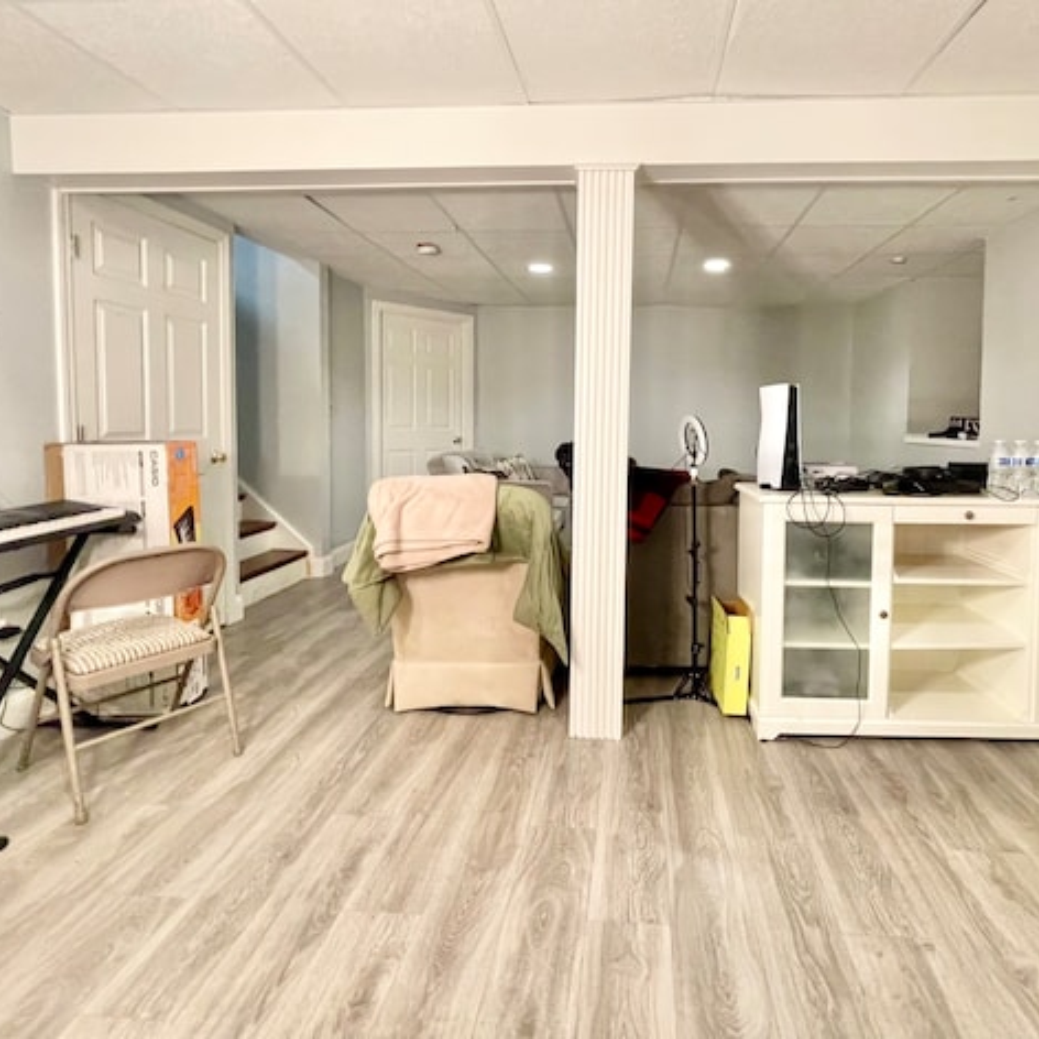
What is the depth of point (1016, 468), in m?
2.781
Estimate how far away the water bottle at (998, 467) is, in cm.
284.2
